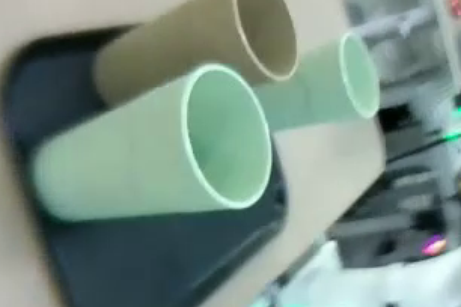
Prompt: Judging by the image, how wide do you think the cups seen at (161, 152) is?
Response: 7.3 cm

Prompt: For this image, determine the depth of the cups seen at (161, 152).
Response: 29.3 cm

